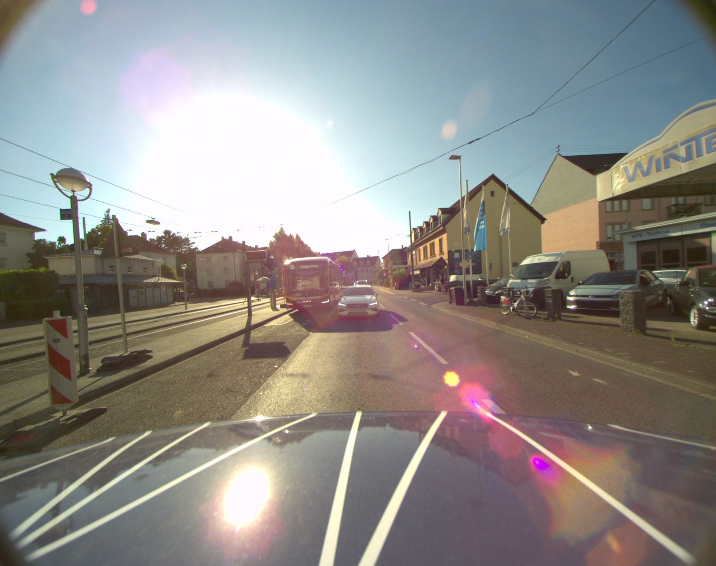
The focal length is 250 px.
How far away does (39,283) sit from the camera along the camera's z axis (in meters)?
19.0

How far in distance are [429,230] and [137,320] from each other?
33.6 meters

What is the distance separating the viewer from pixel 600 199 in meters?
7.48

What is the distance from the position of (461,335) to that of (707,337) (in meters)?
5.20

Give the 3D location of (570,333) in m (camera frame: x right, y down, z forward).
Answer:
(5.82, 1.31, 6.95)

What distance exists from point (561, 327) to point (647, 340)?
1.91 meters

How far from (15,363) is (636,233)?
28644 mm

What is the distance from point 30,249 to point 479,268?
54716 mm

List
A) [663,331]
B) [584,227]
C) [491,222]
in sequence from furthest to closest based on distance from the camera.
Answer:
[584,227] > [491,222] > [663,331]

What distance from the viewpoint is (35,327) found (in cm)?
1438

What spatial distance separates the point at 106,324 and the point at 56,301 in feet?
34.9

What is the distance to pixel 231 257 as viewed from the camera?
58.8 meters

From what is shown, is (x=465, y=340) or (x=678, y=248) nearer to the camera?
(x=465, y=340)

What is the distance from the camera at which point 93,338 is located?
9.39 metres

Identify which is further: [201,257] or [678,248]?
[201,257]

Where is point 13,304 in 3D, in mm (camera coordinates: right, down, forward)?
(-23601, 1300, 17176)

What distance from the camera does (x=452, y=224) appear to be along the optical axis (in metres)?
28.7

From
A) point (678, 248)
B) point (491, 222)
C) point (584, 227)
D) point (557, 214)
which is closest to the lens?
point (678, 248)

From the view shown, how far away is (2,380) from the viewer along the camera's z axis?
17.7 ft

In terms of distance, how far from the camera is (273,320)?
470 inches

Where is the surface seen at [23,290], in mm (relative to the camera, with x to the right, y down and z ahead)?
(-24869, 327, 18634)

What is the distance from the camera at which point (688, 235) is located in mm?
13732
